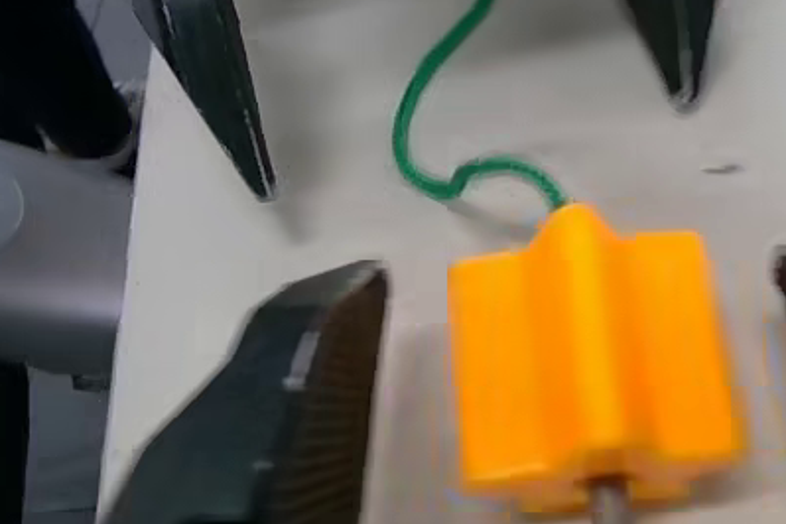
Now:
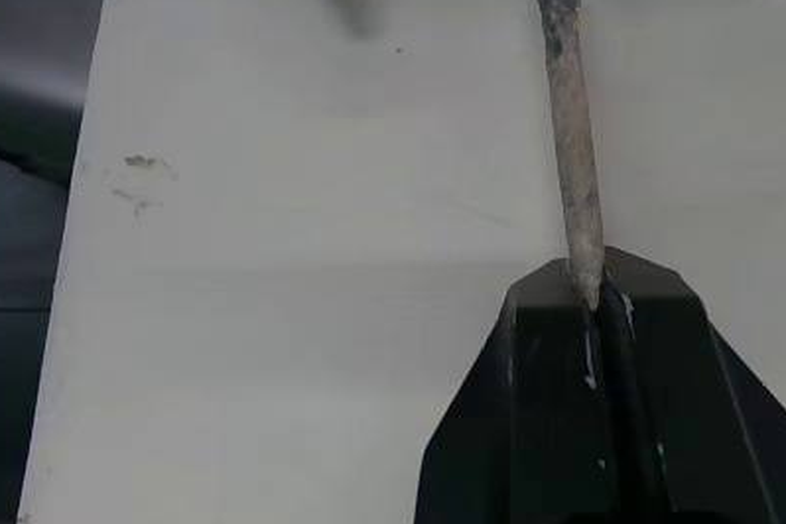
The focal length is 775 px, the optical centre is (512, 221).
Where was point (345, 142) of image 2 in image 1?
hidden
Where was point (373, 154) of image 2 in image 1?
[385, 399]
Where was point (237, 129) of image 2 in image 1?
hidden
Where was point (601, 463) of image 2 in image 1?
on the gripper
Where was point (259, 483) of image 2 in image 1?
out of view
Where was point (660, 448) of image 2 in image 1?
on the gripper
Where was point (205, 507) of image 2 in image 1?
out of view
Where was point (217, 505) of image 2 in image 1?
out of view
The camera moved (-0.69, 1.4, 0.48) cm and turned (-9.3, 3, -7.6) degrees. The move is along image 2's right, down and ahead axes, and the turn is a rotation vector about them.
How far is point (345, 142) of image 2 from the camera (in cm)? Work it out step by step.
Same point in image 1: hidden, so can't triangulate
Depth ≈ 11.1 cm
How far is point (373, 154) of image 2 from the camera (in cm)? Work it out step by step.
Same point in image 1: (385, 399)
Lens distortion: small
Without the rotation = (385, 399) rotated by (9.3, -3, 7.6) degrees = (332, 251)
Shift in y = 251 - 154 = 97 px
Pixels from centre = 251 - 221 = 30 px
Depth = (focal length * move down - pixels from centre * move ahead) / shift = (775 * 1.4 - 30 * 0.48) / 97 = (1085 - 14.4) / 97 = 1070.6 / 97 = 11.0 cm
